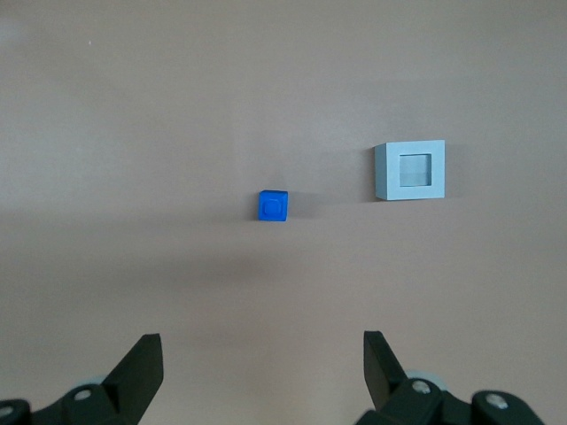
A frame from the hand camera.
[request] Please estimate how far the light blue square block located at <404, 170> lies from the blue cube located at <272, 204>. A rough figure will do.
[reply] 9 in
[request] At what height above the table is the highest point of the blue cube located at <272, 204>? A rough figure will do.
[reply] 3 in
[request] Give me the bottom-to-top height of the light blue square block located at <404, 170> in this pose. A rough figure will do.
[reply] 3 in
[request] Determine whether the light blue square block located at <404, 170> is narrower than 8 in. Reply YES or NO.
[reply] YES
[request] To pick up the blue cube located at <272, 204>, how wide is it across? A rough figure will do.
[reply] 2 in
